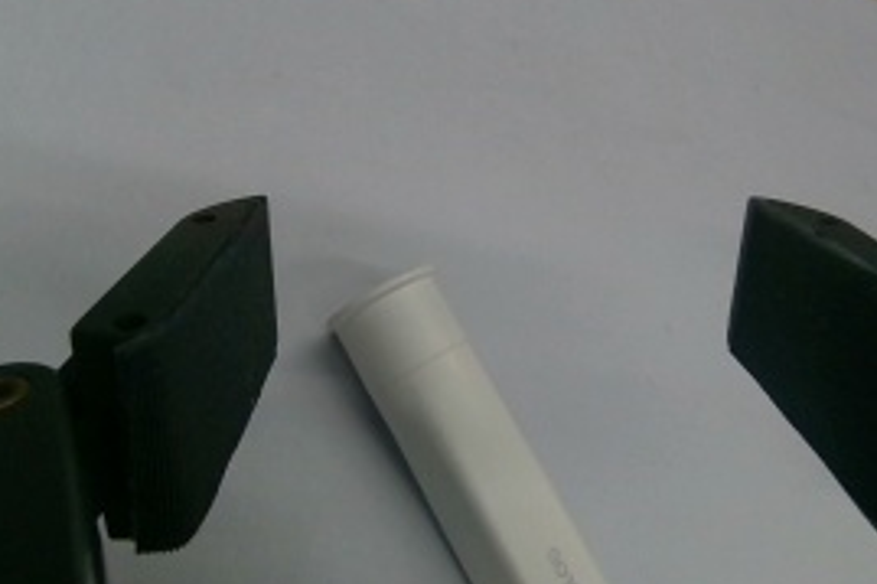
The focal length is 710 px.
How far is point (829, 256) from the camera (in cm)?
8.9
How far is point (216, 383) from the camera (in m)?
0.083
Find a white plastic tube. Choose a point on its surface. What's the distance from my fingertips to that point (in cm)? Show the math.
Where the fingertips would meet: pixel (520, 285), depth ≈ 11.4 cm
White plastic tube: pixel (487, 487), depth ≈ 14.4 cm
Forward = object depth - fingertip depth = 14.4 - 11.4 = 3.0 cm
Right of the fingertips ≈ -0.4 cm
Down from the fingertips ≈ 4.3 cm
Straight-line distance = √(forward² + right² + down²) = √(3.0² + (-0.4)² + 4.3²) = 5.3 cm
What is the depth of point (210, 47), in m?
0.184
